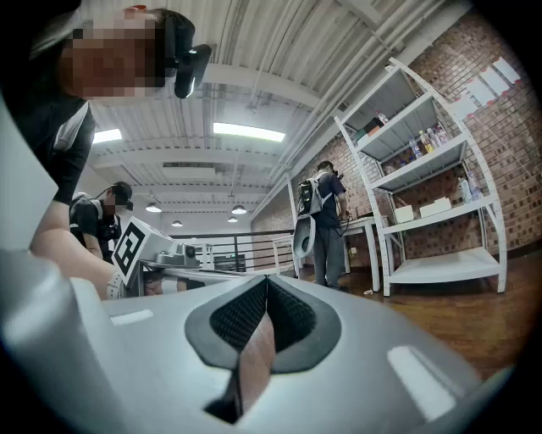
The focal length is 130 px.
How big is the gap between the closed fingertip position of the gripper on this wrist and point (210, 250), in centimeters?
244.5

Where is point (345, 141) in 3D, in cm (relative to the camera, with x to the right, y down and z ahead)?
(117.8, -120.2, 173.8)

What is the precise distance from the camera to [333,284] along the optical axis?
109.8 centimetres

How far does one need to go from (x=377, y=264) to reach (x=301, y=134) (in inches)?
90.98

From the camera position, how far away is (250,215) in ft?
16.78

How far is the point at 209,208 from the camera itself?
459.8 cm

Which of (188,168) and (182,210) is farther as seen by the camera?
(182,210)

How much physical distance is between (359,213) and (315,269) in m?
1.06

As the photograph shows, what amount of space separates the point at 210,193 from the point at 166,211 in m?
2.14

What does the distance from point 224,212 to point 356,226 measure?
4.59m

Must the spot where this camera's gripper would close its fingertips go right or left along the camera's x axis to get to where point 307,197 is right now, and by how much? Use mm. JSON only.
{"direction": "right", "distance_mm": 380}

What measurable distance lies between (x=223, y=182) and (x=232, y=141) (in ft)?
5.55

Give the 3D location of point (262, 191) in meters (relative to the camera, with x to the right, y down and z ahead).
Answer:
(-0.359, -0.868, 4.502)

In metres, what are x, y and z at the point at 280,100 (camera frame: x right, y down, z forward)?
(0.140, -1.900, 1.677)

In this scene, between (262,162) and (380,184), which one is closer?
(380,184)

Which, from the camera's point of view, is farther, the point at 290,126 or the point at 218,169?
the point at 218,169

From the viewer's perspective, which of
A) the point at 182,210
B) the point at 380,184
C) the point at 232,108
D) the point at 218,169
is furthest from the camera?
the point at 182,210

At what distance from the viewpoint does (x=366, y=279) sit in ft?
4.13

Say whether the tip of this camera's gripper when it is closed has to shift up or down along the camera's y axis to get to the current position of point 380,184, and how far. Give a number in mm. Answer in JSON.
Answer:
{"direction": "up", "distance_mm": 323}

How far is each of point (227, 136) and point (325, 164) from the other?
2.09 m

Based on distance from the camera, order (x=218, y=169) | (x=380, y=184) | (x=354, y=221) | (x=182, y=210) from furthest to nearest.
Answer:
1. (x=182, y=210)
2. (x=218, y=169)
3. (x=354, y=221)
4. (x=380, y=184)

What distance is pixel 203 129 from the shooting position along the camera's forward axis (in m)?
2.06

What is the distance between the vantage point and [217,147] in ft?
8.53

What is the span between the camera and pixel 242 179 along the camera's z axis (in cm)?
388.5

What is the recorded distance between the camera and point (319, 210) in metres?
1.20

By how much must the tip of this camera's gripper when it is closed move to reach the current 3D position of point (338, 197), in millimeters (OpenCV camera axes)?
(678, -240, 1103)

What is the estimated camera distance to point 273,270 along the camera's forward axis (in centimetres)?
261.8
